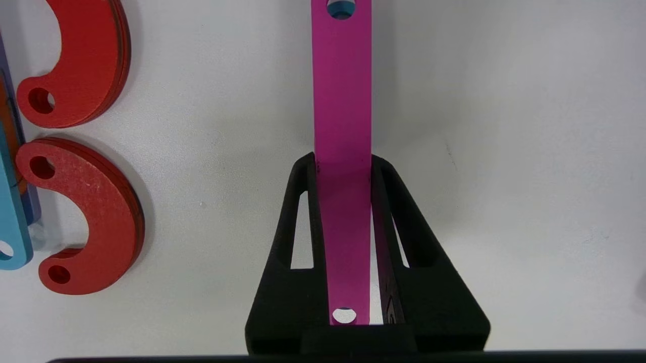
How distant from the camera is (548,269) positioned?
0.477ft

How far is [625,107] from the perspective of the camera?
4.86 inches

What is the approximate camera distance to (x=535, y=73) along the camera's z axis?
121 millimetres

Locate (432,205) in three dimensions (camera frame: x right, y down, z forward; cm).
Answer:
(4.8, 1.1, 13.8)

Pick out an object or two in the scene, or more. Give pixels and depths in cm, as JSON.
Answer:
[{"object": "pink strip", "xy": [342, 100], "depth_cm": 10.6}]

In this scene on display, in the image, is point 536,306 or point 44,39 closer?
point 44,39

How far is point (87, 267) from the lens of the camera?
5.62 inches

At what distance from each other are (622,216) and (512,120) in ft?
0.22

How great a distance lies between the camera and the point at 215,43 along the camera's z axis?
12.1cm

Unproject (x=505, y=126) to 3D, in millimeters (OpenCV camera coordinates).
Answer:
(73, -21, 127)

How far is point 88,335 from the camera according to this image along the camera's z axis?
0.17 metres

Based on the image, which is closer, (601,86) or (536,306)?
(601,86)

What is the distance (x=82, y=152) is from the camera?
0.424 feet

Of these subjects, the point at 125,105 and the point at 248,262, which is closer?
the point at 125,105

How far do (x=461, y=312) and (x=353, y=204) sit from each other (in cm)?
5.5

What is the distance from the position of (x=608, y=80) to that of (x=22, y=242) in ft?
0.79

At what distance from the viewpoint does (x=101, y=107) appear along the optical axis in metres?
0.12
